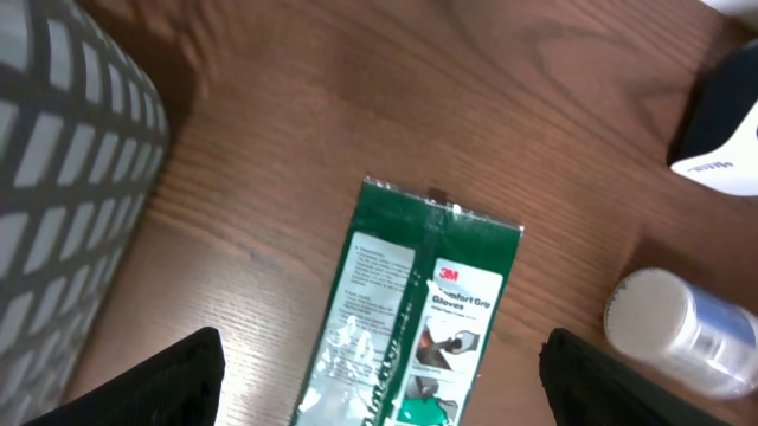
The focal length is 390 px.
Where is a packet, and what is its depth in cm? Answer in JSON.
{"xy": [428, 252], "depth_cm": 31.0}
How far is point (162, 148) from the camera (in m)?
0.249
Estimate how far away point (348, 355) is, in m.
0.301
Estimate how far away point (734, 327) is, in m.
0.293
